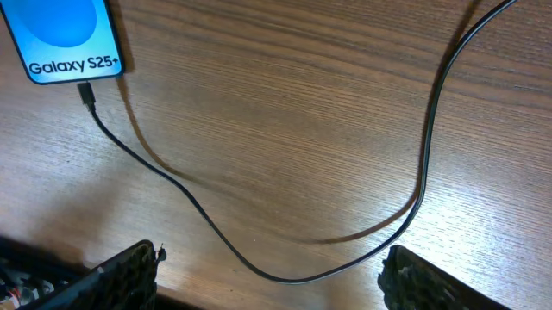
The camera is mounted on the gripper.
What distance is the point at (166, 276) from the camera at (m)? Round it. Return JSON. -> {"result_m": 0.35}
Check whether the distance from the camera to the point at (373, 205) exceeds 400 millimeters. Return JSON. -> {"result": false}
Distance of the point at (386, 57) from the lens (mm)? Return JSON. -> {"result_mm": 206}
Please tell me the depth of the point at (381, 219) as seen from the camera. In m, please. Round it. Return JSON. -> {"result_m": 0.25}
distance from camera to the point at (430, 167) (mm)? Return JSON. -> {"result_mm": 226}
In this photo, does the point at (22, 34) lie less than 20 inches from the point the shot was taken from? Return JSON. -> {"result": true}
